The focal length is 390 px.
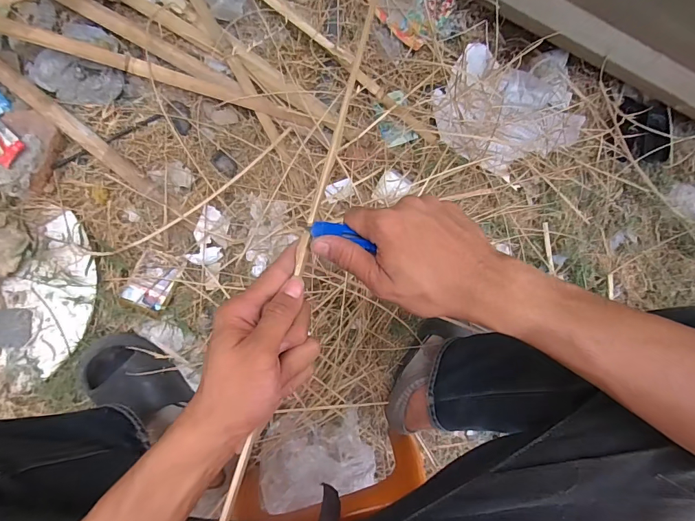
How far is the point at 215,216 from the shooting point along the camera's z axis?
69.1 cm

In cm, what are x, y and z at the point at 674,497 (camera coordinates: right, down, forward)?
(26.3, 19.0, 29.7)

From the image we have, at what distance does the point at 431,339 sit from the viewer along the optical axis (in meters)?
0.670

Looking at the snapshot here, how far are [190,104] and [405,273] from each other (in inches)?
22.54

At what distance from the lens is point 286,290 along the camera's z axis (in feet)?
0.991

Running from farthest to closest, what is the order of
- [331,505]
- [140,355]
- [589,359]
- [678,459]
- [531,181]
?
1. [531,181]
2. [140,355]
3. [331,505]
4. [678,459]
5. [589,359]

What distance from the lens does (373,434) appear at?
72.2 centimetres

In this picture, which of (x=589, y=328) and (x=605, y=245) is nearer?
(x=589, y=328)

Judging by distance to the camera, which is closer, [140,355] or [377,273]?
[377,273]

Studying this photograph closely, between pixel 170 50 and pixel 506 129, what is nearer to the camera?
pixel 170 50

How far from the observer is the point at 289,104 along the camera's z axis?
0.678 metres

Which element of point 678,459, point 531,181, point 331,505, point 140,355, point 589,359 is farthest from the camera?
point 531,181

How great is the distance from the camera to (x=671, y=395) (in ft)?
0.765

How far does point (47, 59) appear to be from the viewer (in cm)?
64.3

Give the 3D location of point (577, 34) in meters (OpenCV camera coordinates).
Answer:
(0.415, -0.407, 0.677)

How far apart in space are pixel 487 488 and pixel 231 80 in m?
0.686

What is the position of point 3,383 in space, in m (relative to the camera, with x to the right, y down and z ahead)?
(-0.525, 0.189, 0.636)

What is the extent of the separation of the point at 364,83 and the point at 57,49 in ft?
1.536

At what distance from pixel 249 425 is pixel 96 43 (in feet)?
2.152

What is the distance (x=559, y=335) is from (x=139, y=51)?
2.478 feet

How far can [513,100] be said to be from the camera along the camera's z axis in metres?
0.684

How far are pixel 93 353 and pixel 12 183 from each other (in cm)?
27.5

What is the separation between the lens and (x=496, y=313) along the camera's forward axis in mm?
269
